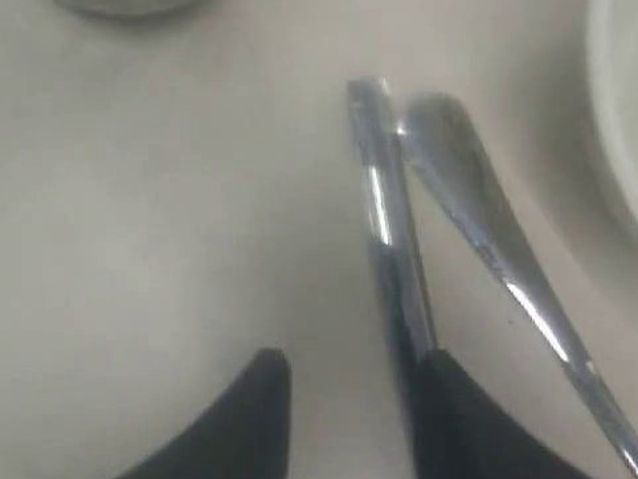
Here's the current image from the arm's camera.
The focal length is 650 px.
### Please determine how far apart the knife handle located at [379, 201] and the fork handle located at [494, 240] are. Answer in a sentence.
It comes to 1.2in.

### Guess how far the fork handle located at [494, 240] is from the lens. Tell me briefly.
Looks like 6.4in.

### camera to the knife handle located at [379, 201] distance pls
Answer in a sentence.
It's roughly 6.3in from the lens.

### Measure how much further back the spot at pixel [220, 85] is relative to the spot at pixel [442, 375]. Answer in a sentence.
The gap is 2.4in.

